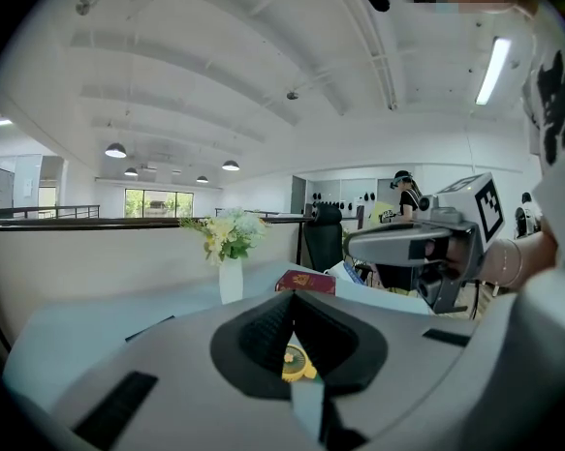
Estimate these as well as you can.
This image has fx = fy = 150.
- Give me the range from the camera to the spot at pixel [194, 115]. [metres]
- 2.93 m.
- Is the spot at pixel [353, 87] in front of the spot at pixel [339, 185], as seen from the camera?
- Yes.
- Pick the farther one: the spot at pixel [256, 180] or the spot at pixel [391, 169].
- The spot at pixel [256, 180].
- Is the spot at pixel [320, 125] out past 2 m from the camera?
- Yes.
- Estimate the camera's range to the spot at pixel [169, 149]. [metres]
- 4.21 m.
